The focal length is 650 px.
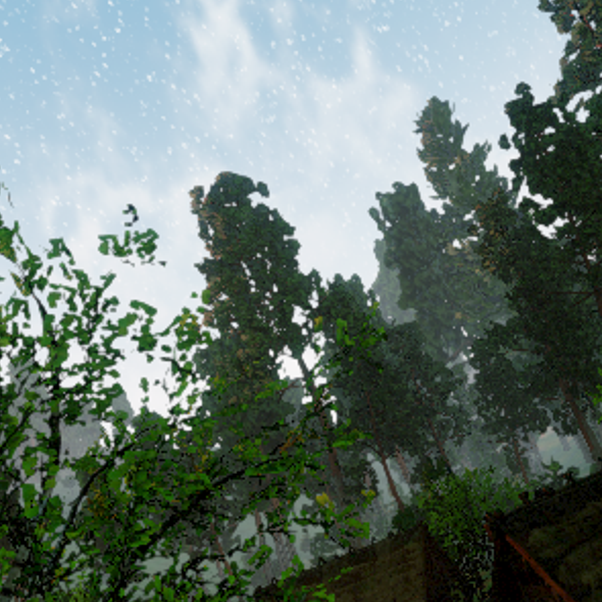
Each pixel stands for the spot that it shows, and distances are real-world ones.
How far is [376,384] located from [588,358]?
23.7 m

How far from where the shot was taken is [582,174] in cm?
6444

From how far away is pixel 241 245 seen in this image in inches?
3105

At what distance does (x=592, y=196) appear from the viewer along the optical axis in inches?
2593

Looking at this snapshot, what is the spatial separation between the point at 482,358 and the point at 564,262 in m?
15.8

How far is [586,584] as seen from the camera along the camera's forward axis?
1693cm

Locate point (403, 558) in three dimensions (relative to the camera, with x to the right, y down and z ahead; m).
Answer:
(6.33, 15.63, 37.69)

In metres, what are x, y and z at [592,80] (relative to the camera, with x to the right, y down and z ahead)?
(32.35, -24.01, 69.85)

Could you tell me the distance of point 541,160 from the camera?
66244mm

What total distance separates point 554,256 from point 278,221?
32.2 m

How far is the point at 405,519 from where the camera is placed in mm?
47714

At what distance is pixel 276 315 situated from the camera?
253 feet

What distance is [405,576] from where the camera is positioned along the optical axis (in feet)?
119

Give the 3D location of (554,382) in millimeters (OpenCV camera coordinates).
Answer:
(27155, 8685, 65380)

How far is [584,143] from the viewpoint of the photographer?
2498 inches
